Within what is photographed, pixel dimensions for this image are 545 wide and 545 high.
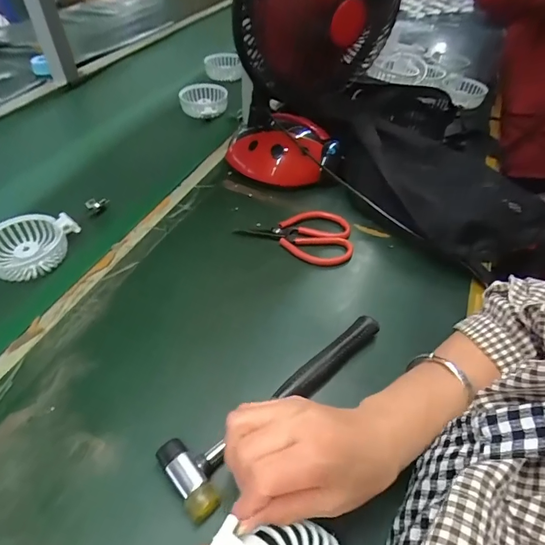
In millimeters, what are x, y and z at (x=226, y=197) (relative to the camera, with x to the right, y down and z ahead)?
(-65, -105, 550)

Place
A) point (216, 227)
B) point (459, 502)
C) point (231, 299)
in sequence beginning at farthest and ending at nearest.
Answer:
point (216, 227) → point (231, 299) → point (459, 502)

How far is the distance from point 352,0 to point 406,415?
1.182 ft

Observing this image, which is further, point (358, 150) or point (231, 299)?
point (358, 150)

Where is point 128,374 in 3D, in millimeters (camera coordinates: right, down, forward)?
(-143, 102, 389)

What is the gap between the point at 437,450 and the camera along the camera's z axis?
0.263 m

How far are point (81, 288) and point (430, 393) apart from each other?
0.372m

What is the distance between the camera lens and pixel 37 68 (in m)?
0.798

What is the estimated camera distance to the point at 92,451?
322 millimetres

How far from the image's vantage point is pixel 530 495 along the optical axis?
203mm

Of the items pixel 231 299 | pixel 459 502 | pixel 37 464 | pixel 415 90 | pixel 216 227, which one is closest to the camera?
pixel 459 502

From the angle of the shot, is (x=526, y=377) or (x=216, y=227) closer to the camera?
(x=526, y=377)

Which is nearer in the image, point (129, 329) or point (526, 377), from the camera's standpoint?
point (526, 377)

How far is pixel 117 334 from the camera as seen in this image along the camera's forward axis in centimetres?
40.3

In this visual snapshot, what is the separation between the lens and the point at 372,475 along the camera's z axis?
24.2 cm

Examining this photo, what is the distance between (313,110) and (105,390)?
45.2 cm

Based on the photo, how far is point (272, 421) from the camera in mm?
251

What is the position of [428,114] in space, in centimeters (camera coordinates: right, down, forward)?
(24.5, -24.7, 61.3)

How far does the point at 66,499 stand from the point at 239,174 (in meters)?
0.436

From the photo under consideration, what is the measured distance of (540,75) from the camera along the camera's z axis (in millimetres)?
639

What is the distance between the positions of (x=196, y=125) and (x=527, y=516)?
710 mm

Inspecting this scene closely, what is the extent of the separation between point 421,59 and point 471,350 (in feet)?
1.829

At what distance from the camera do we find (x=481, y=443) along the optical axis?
0.739ft
